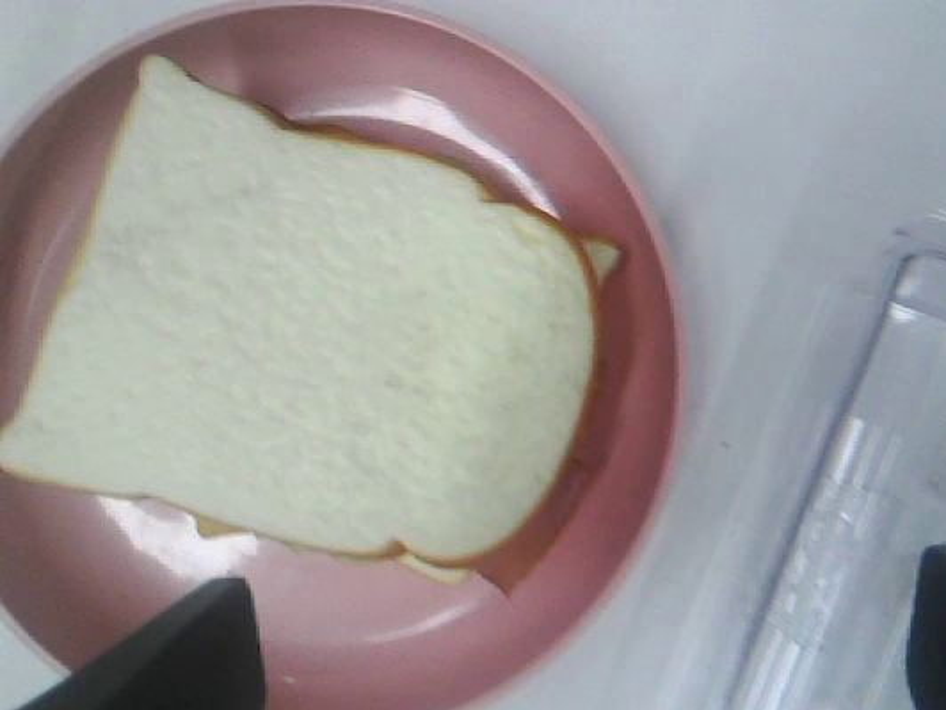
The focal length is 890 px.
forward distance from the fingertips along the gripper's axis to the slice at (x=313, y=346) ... 135 millimetres
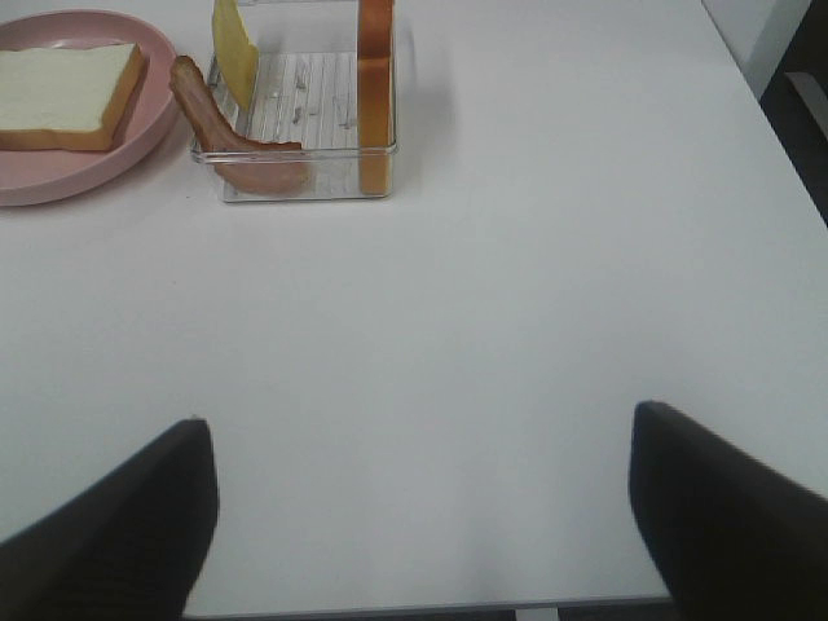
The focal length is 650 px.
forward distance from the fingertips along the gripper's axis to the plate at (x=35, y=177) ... 366 millimetres
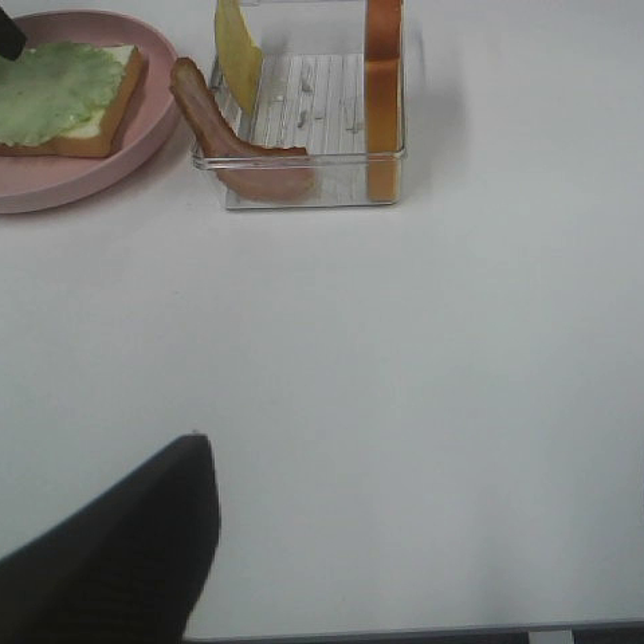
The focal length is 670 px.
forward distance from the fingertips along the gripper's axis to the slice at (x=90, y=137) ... 372 millimetres
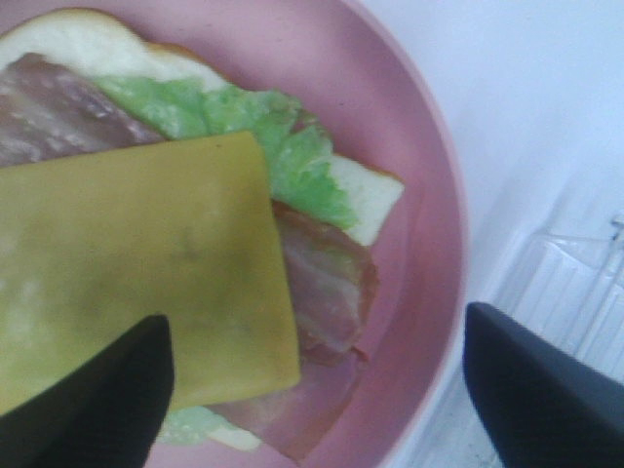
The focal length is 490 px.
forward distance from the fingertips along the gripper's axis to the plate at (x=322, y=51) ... 77 millimetres
